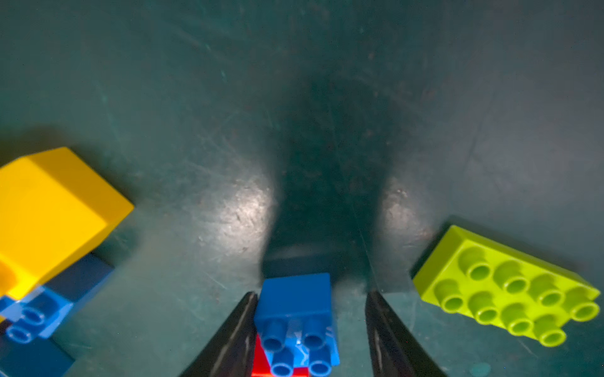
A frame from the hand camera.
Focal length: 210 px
Lining up the fingers on the blue brick at (293, 297) means moving them 0.5 cm left and 1.2 cm up.
From the lens, the blue brick at (293, 297) is about 8.5 cm away.
